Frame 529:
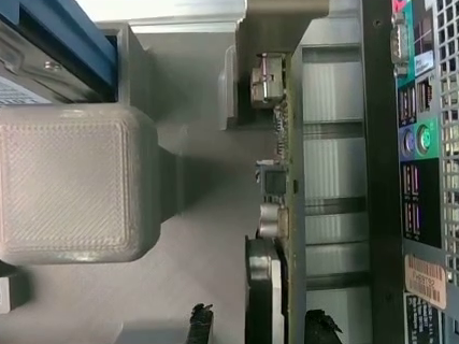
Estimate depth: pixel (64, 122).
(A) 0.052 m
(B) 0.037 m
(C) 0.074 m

C

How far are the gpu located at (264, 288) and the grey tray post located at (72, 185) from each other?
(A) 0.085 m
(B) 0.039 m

A

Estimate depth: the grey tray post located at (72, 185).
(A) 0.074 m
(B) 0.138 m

A

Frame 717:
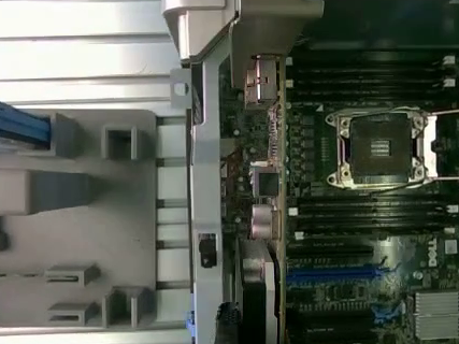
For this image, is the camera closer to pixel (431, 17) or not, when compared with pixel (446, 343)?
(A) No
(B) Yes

B

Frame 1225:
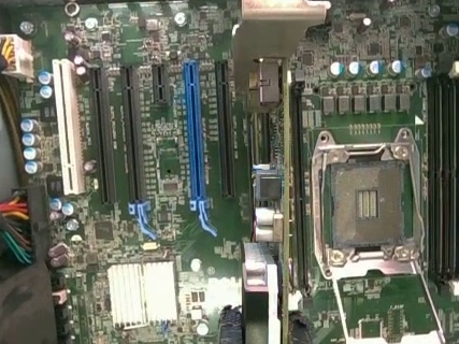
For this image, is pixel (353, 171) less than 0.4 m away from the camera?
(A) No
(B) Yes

B

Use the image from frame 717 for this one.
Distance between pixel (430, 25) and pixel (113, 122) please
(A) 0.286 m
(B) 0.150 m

A

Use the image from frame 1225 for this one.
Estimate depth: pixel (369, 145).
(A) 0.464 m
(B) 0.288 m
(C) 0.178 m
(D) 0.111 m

B

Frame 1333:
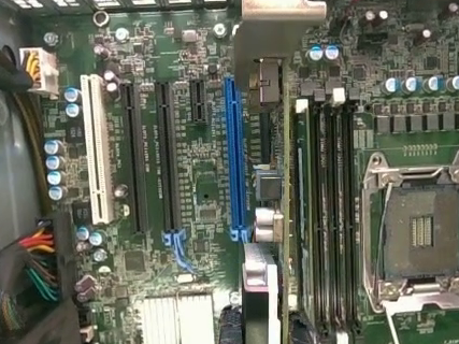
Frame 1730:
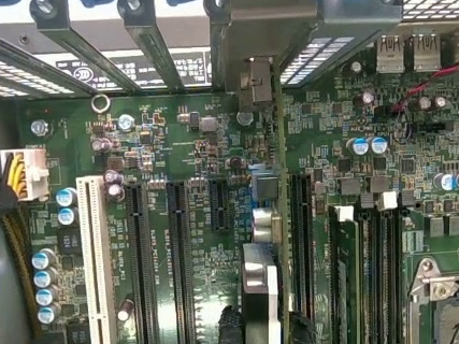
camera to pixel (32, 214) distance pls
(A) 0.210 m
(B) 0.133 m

A

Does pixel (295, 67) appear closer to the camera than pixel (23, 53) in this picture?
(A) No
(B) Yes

A

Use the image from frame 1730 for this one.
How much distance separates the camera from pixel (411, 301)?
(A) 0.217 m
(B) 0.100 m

A

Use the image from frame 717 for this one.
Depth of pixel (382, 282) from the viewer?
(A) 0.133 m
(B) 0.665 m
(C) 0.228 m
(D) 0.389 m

D

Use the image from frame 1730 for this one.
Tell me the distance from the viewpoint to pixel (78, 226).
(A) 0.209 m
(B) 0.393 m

A

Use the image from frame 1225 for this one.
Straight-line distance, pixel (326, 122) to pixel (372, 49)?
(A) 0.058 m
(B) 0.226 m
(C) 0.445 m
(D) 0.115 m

A

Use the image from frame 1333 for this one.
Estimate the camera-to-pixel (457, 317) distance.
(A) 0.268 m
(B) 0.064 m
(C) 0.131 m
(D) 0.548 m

A

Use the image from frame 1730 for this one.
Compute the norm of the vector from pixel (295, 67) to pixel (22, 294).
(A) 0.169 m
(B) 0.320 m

A

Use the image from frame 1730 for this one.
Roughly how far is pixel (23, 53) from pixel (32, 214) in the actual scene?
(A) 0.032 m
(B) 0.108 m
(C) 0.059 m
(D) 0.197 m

B

